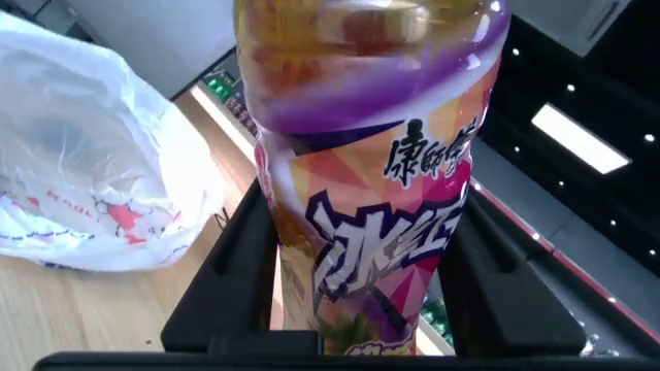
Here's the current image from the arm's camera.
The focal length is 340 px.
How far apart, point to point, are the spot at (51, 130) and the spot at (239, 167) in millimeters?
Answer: 308
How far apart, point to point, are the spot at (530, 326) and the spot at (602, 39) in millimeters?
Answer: 3174
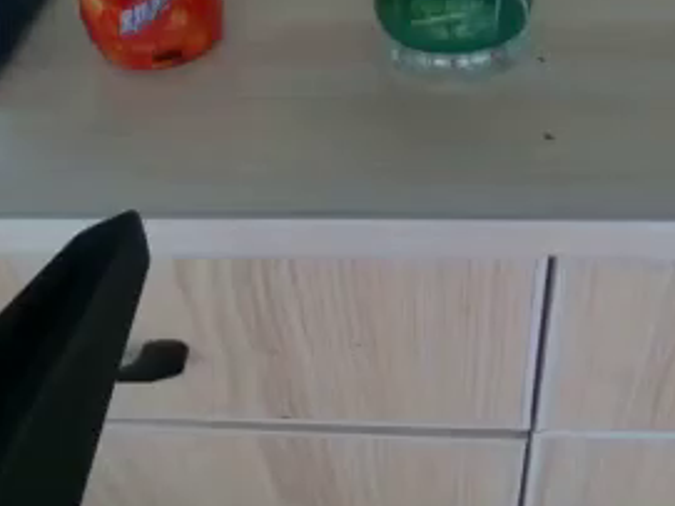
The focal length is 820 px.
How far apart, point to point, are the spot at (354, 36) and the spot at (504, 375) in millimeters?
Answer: 176
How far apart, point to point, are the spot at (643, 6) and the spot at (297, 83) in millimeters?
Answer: 172
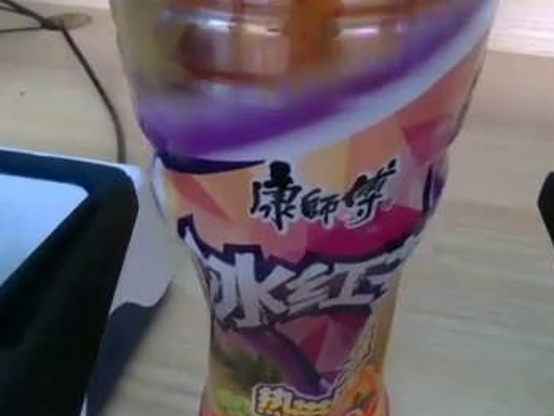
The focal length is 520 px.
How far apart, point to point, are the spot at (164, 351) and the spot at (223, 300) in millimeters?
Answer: 137
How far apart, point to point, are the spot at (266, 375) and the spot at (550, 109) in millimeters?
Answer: 323
